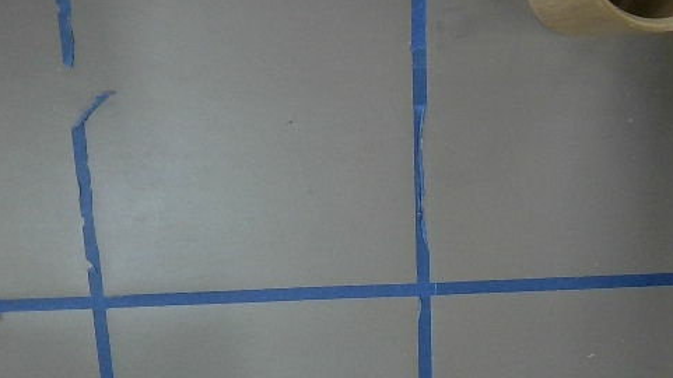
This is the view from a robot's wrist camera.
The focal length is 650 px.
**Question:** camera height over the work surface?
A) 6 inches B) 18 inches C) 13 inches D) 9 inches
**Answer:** B

